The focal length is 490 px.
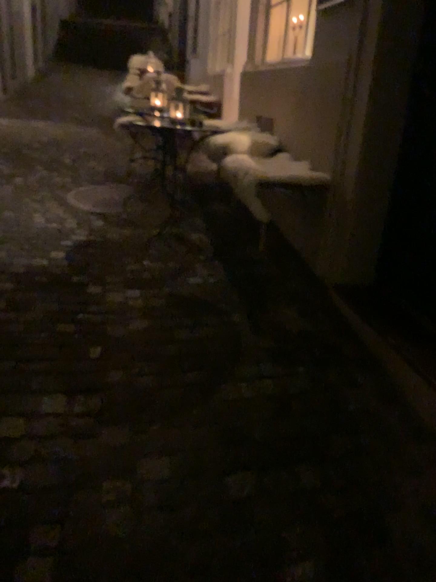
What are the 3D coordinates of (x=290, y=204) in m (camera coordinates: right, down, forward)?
(0.48, -0.52, 3.20)

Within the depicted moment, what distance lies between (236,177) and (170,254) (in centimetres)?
62

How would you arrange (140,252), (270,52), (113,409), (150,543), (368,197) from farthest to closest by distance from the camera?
1. (270,52)
2. (140,252)
3. (368,197)
4. (113,409)
5. (150,543)

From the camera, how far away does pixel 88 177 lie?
171 inches

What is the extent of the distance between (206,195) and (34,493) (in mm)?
3093

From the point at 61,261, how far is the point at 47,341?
851 mm

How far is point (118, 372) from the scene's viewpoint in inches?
78.3

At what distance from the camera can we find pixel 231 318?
7.83 ft

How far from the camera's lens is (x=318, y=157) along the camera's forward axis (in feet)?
9.10

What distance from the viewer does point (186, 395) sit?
1.88m

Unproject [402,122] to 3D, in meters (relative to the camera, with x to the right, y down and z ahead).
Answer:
(0.87, -0.76, 2.31)

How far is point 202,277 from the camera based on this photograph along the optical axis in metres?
2.78

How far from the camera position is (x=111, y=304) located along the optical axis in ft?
8.13

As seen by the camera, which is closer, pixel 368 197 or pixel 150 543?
pixel 150 543

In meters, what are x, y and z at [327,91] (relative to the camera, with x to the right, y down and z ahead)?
(0.59, -1.03, 2.61)

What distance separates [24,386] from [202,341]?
30.1 inches

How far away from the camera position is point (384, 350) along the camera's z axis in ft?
6.72

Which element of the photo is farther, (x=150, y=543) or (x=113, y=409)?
(x=113, y=409)

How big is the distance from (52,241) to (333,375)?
200 centimetres

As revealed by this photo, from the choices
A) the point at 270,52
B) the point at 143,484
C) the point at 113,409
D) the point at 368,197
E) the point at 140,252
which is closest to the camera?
the point at 143,484

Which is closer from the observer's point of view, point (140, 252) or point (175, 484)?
point (175, 484)

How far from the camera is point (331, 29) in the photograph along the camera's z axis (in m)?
2.55

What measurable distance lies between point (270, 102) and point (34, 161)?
2202mm
